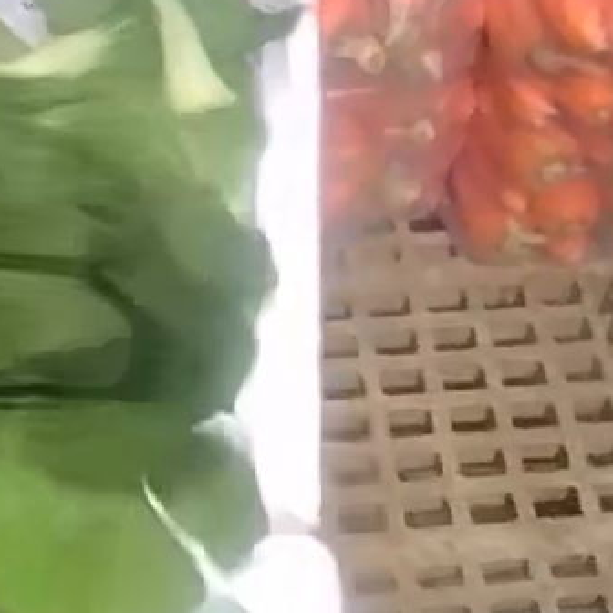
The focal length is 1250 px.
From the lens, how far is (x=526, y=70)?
830mm

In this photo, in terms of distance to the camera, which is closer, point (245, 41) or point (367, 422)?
point (245, 41)

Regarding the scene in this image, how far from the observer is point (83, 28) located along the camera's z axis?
0.642m

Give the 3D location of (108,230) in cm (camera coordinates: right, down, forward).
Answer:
(-5.4, -2.1, 33.9)

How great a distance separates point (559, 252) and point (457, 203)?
0.091 metres

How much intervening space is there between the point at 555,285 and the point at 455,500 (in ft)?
0.682

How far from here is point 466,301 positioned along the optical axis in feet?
3.234

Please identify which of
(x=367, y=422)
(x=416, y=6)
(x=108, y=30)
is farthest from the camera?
(x=367, y=422)

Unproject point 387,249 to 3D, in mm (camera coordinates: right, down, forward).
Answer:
(65, -46, 1001)

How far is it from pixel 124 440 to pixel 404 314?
0.639 metres

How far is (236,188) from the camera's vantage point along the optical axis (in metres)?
0.629

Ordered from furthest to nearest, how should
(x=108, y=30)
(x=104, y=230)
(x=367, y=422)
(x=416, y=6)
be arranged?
(x=367, y=422)
(x=416, y=6)
(x=108, y=30)
(x=104, y=230)

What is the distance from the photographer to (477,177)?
1.010 m

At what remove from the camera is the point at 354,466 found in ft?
2.947

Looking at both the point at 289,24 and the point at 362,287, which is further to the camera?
the point at 362,287

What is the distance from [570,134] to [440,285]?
179mm

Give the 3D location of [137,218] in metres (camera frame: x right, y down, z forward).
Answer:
(-0.046, -0.024, 0.338)

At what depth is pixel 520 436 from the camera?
3.032 feet

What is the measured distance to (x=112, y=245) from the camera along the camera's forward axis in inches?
13.32

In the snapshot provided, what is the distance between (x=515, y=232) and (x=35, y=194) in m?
0.657

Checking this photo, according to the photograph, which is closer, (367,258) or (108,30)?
(108,30)

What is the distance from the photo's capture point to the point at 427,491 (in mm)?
895

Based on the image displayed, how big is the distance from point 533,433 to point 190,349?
24.17 inches
